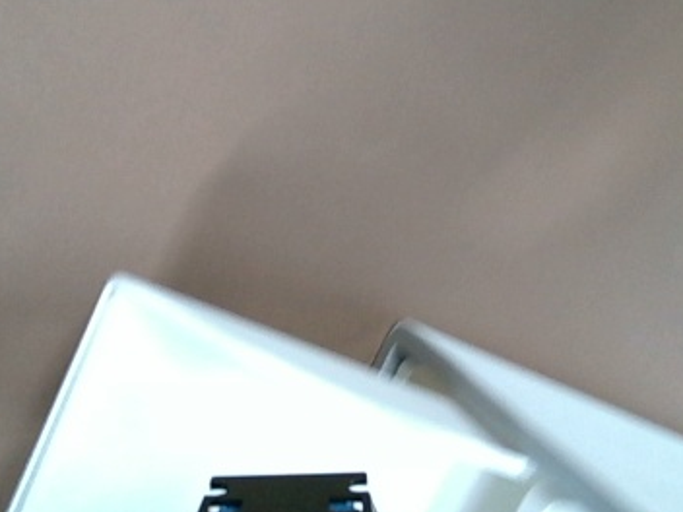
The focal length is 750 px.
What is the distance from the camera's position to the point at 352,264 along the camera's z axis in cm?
36.7

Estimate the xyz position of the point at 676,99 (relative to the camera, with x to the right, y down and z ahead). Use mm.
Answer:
(174, -81, 394)

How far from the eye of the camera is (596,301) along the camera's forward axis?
0.412 m

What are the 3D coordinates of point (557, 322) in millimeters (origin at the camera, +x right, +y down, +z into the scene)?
(118, 37, 408)

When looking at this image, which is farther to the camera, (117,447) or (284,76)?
(284,76)

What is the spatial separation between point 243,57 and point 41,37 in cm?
8.2

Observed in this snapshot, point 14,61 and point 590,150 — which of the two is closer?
point 14,61

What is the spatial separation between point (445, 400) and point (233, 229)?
0.123 m

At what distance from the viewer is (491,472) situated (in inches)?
10.49

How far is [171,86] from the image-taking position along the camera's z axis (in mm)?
324

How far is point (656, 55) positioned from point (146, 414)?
0.303 metres

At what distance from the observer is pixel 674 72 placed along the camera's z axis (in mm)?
390

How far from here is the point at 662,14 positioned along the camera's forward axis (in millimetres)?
380

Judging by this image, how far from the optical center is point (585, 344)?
0.417 m

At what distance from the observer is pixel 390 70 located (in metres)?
0.349

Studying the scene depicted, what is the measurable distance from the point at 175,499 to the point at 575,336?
0.775 feet

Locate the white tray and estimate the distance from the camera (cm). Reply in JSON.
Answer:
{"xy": [202, 412], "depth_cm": 29.2}

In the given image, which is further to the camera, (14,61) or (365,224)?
(365,224)
